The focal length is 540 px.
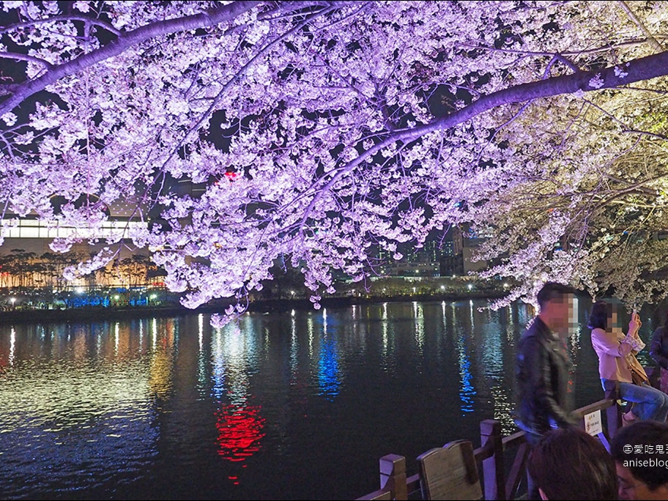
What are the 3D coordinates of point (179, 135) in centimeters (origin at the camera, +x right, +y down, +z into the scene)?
(-147, -109, 511)

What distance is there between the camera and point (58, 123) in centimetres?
630

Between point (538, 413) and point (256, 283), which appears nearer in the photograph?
point (538, 413)

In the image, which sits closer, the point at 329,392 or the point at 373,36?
the point at 373,36

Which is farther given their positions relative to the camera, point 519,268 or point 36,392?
point 36,392

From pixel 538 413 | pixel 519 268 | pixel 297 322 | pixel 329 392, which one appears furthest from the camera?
pixel 297 322

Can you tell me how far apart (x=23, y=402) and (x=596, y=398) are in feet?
59.6

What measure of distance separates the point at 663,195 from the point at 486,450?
5408 millimetres

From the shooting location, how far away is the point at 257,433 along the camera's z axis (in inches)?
558

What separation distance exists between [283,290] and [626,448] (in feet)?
192

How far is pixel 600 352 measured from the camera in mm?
4671

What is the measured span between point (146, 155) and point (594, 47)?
5.16m

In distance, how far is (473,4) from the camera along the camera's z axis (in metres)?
5.66

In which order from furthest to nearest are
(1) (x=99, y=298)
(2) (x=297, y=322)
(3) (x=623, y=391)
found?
(1) (x=99, y=298) > (2) (x=297, y=322) > (3) (x=623, y=391)

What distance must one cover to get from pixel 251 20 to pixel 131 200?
7.39ft

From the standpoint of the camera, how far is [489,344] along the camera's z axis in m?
27.5

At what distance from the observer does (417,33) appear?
6.33 m

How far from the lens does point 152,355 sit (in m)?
27.3

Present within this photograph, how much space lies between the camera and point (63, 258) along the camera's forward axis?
57.1 meters

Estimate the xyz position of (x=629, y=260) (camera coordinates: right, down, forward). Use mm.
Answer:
(5042, 169, 9171)

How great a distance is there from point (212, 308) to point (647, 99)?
177ft

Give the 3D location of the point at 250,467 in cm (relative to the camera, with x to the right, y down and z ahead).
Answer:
(-187, 485, 1199)

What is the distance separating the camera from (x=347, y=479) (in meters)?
11.2
